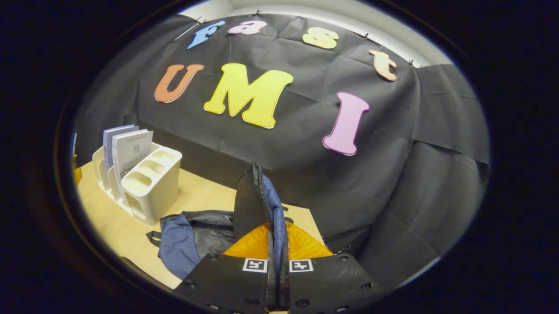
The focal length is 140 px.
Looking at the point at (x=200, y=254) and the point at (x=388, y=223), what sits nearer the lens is the point at (x=200, y=254).
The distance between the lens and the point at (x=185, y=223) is 13.2 in.
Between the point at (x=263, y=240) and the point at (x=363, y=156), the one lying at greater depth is the point at (x=363, y=156).
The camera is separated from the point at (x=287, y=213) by 25.3 in.
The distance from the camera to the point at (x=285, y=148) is 23.0 in.
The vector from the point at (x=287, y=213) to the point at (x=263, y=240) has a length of 22.6 in.
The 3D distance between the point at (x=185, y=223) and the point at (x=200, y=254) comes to 4.9 in.
